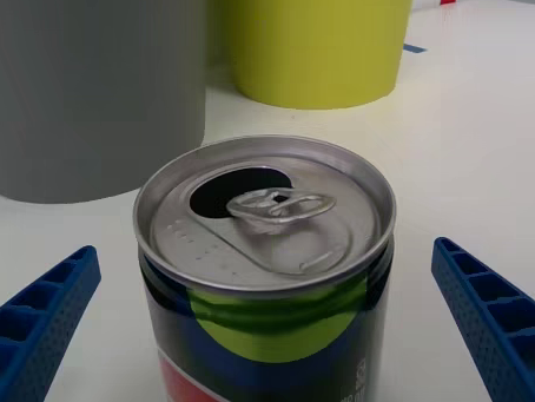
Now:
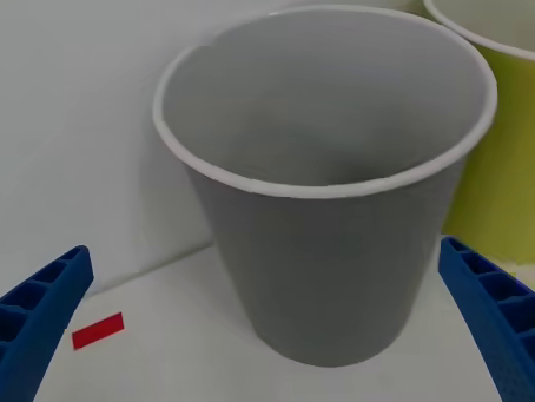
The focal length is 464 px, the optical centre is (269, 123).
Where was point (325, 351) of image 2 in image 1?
[70, 156]
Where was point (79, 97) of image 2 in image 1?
out of view
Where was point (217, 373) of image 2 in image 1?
out of view
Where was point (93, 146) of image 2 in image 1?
out of view
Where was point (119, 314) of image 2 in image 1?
out of view
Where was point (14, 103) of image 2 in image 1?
out of view
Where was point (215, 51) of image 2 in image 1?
out of view
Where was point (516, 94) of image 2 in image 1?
out of view
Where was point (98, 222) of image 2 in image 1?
out of view
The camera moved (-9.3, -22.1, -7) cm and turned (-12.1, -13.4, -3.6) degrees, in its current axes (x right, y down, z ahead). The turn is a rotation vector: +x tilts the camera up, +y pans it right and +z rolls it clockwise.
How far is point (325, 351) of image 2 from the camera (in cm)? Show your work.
In image 1: (70, 156)
Lens distortion: small
Corrected for the turn = (70, 156) rotated by (12.1, 13.4, 3.6) degrees = (189, 50)
Shift in y = 50 - 351 = -301 px
Pixels from centre = 50 - 123 = -73 px
Depth = (focal length * move down - pixels from centre * move ahead) / shift = (464 * (-22.1) - (-73) * (-7)) / (-301) = (-10254.4 - 511) / (-301) = -10765.4 / (-301) = 35.8 cm
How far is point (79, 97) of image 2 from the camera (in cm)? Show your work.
In image 1: out of view, so can't triangulate
Depth ~ 34.3 cm
